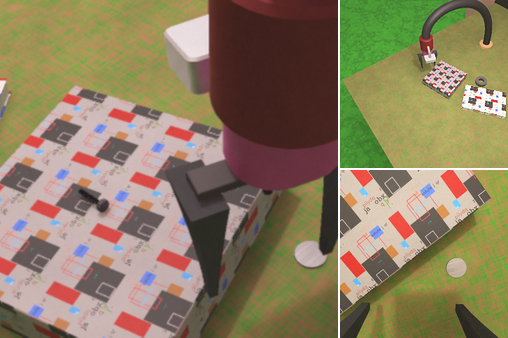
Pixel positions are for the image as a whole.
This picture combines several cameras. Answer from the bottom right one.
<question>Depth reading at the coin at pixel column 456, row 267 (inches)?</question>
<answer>about 6.3 inches</answer>
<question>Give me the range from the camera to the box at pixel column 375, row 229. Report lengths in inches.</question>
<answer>about 4.5 inches</answer>
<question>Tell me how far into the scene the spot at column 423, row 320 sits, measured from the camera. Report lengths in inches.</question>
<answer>about 6.7 inches</answer>
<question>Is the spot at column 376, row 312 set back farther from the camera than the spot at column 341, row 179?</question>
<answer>yep</answer>
